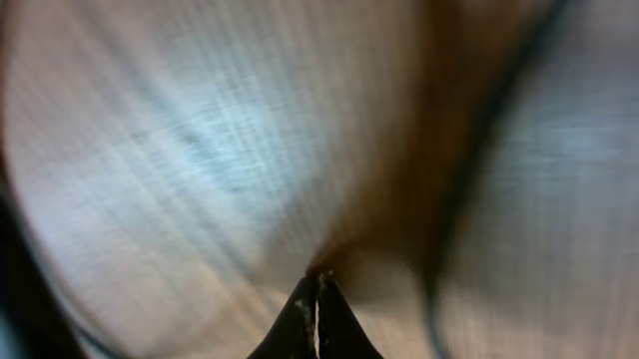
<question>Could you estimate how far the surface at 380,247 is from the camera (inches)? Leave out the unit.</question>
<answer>3.2</answer>
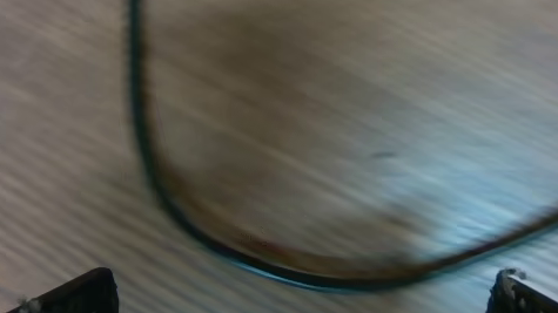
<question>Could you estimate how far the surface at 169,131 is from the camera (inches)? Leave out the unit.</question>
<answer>5.6</answer>
